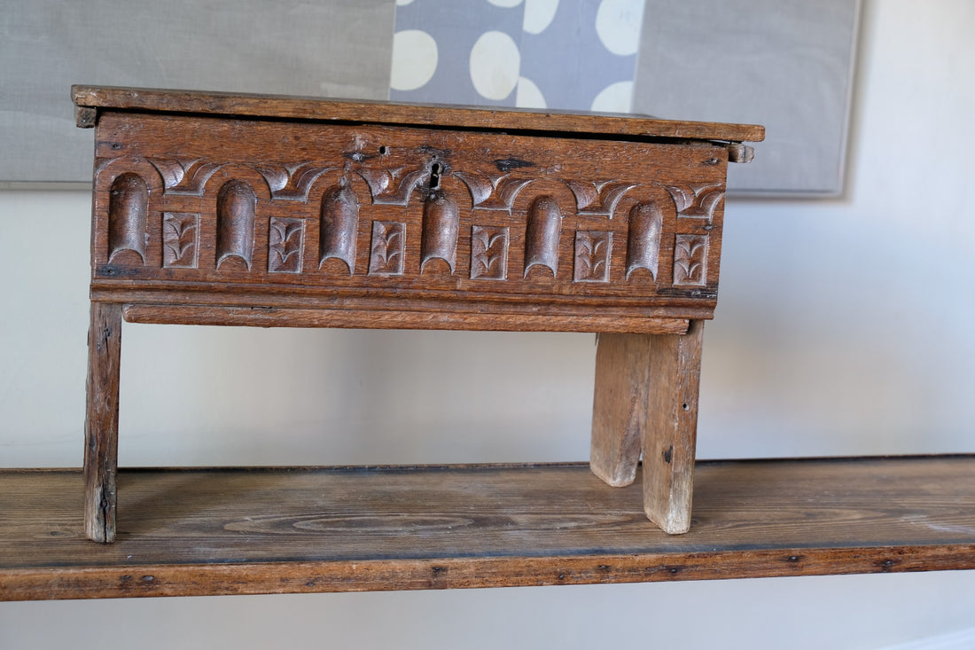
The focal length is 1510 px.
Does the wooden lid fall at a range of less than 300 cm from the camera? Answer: yes
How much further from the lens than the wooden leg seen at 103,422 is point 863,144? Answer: My estimate is 56.3 cm.
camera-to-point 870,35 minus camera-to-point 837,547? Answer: Point 870,35 is farther by 46.0 cm.
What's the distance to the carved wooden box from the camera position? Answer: The camera is 112.1 cm from the carved wooden box.
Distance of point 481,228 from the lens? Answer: I'd estimate 113.2 cm.
